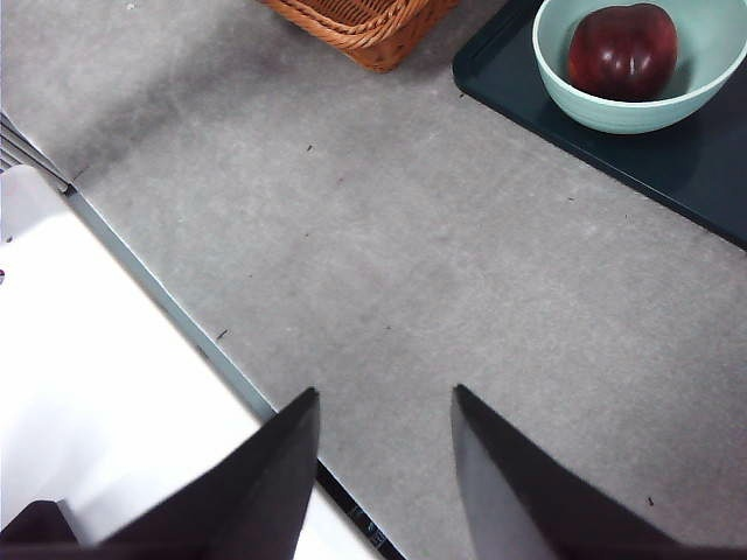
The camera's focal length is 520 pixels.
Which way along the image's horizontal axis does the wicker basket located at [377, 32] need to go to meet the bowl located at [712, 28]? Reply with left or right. Right
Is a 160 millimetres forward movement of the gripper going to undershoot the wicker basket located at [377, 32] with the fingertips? Yes
